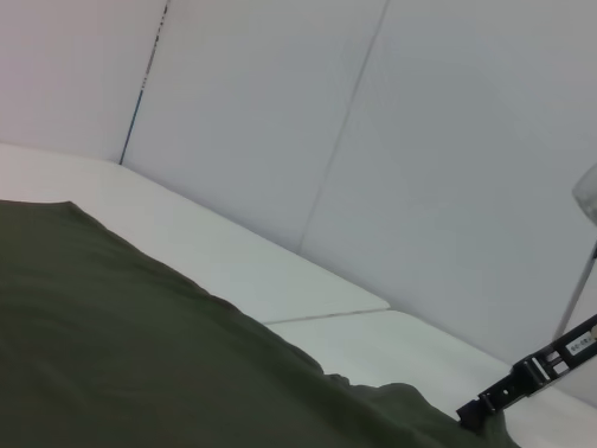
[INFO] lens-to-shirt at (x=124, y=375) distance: 48 cm
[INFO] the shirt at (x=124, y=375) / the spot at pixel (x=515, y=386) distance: 31 cm
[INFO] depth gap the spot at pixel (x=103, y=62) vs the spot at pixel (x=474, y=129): 22 cm
